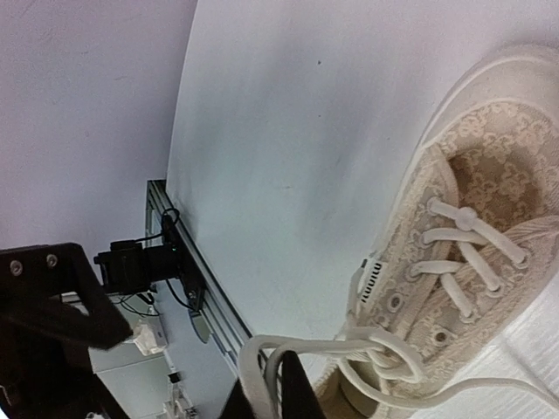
Question: Tell me the depth offset from the bare table @ (306, 131) to the surface at (189, 383). [centimeters] Just the number.
Answer: 41.4

Question: Tell me the depth offset from the surface at (271, 190) to the surface at (165, 120). [centimeters] Just the number.
Answer: 23.5

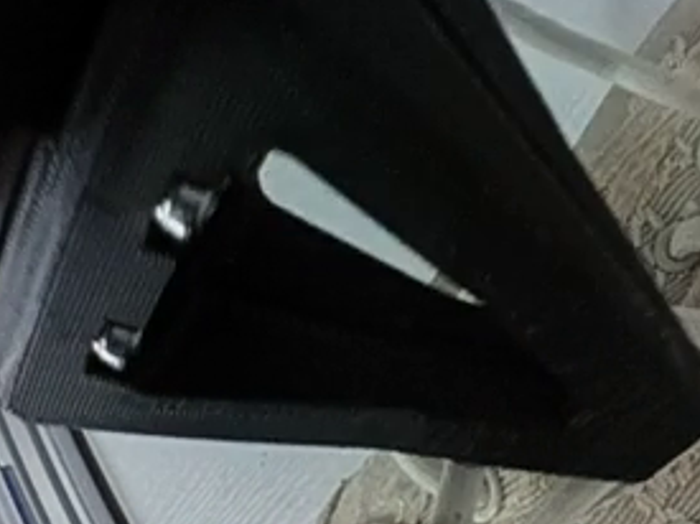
Question: Tell me the depth offset from the surface at (398, 176) to the surface at (665, 454). [centimeters] Just the number.
Answer: 2.4

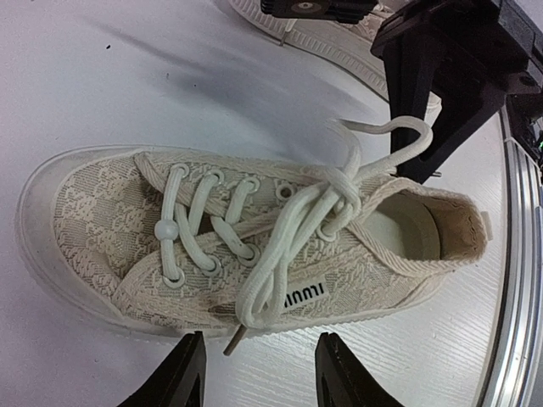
Question: Tell me the depth offset from the surface at (441, 30) to the surface at (474, 336). [centimeters] Just the number.
Answer: 8.6

